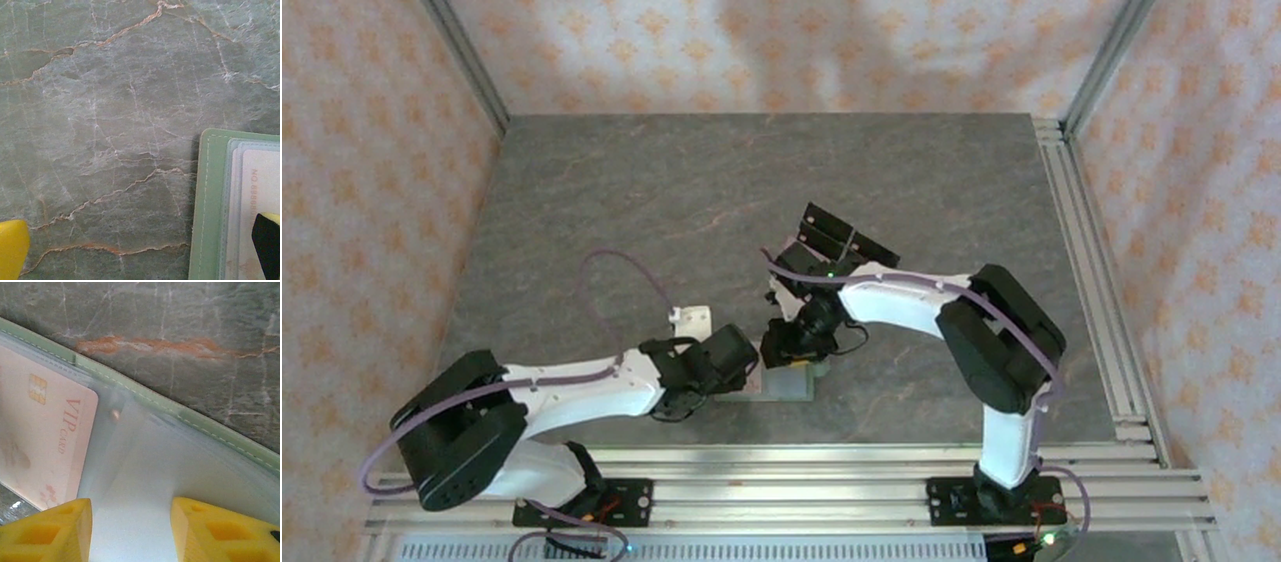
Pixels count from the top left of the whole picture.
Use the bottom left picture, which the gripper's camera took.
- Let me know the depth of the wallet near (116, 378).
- 3.2 in
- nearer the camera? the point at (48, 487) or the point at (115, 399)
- the point at (115, 399)
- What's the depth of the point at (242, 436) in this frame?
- 2.9 in
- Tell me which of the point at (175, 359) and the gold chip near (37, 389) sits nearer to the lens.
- the point at (175, 359)
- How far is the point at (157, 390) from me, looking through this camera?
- 3.2 in
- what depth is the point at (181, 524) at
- 3.2 in
